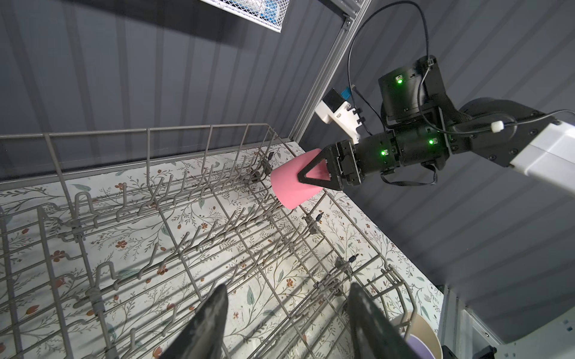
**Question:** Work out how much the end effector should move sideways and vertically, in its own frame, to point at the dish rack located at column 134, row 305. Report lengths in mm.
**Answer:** 228 millimetres left; 208 millimetres down

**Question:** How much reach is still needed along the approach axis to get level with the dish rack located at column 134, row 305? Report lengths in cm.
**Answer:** 13.3 centimetres

